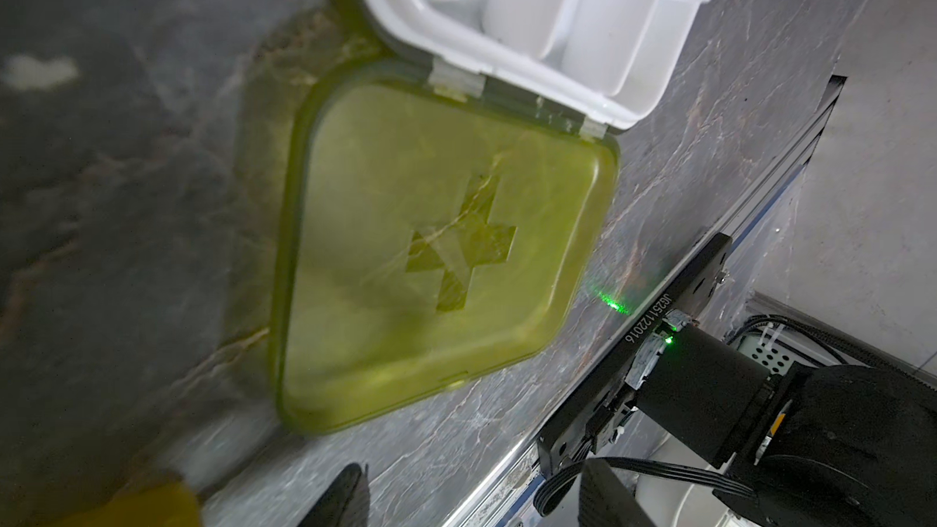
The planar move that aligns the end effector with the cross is 0.2 cm to the left and 4.7 cm up.
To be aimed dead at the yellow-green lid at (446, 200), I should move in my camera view up.
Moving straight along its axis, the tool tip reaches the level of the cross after 3.1 cm.
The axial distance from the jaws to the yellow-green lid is 2.5 cm.
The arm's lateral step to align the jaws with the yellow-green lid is 0.6 cm to the left.
